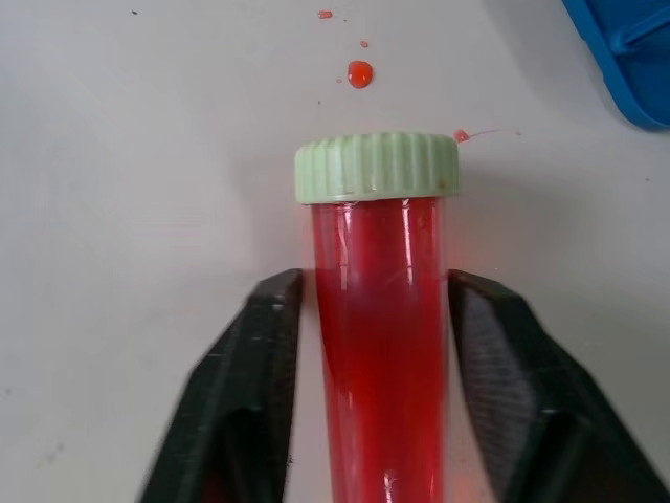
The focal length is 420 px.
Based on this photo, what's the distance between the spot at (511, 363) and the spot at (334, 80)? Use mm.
76mm
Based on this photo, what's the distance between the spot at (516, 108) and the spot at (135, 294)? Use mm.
107mm
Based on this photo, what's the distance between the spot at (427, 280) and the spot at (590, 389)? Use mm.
36mm
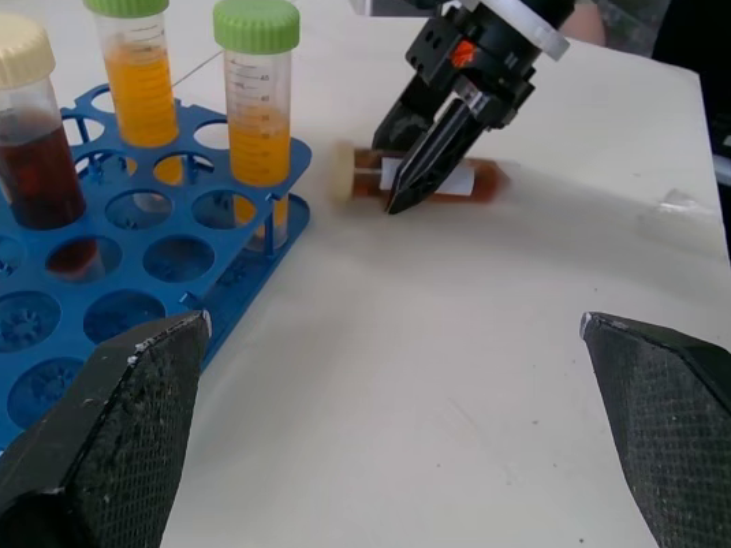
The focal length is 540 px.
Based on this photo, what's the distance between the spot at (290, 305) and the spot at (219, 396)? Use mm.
60mm
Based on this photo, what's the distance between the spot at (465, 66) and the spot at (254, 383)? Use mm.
178mm
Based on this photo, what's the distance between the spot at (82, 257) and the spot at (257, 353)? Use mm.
83mm
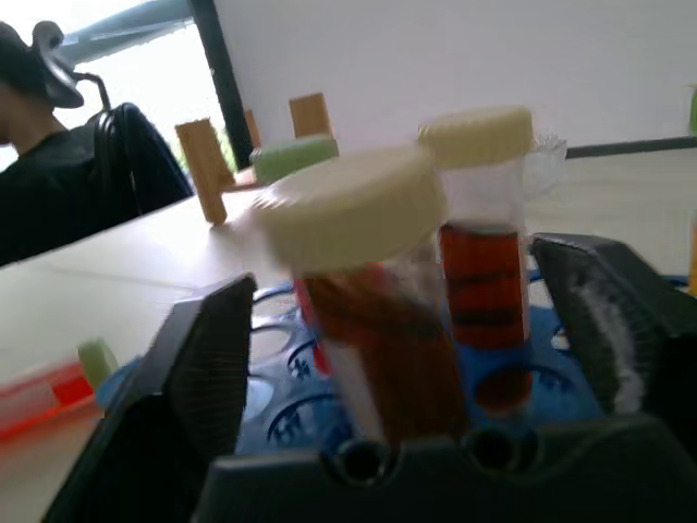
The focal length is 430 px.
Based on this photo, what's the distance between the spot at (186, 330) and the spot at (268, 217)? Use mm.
23mm
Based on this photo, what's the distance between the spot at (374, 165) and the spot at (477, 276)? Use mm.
63mm
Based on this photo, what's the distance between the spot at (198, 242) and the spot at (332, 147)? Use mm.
423mm
